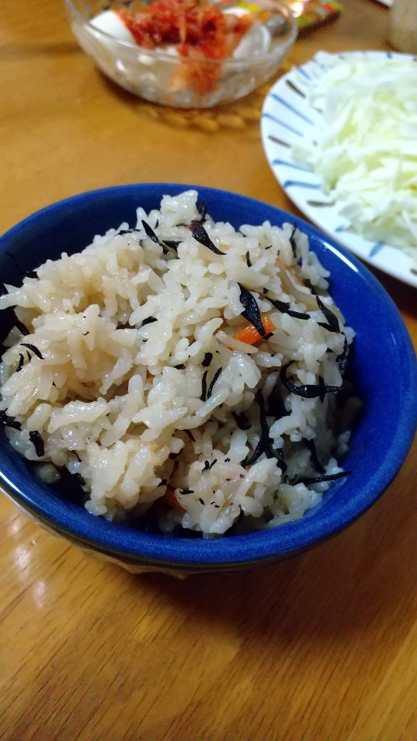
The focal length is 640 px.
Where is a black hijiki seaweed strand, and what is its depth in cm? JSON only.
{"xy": [305, 388], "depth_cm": 18.5}
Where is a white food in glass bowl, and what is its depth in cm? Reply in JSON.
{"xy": [241, 52], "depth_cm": 35.5}
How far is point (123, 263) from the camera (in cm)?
19.2
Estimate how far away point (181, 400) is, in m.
0.173
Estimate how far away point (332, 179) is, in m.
0.299
